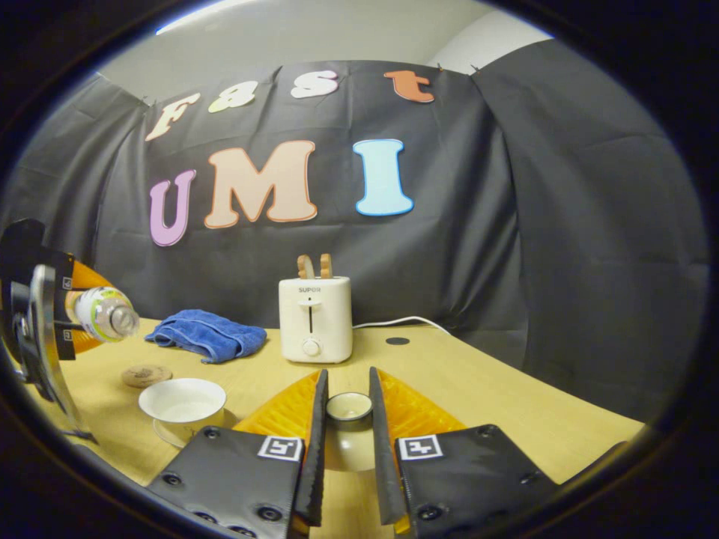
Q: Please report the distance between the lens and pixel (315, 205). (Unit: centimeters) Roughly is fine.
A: 71 centimeters.
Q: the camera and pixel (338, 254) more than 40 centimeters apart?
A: Yes.
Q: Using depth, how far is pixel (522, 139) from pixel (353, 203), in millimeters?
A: 628 millimeters.
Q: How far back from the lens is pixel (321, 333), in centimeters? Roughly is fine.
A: 42 centimeters.
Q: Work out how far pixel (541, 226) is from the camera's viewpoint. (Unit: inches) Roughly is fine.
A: 20 inches.
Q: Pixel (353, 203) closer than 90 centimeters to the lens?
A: Yes.
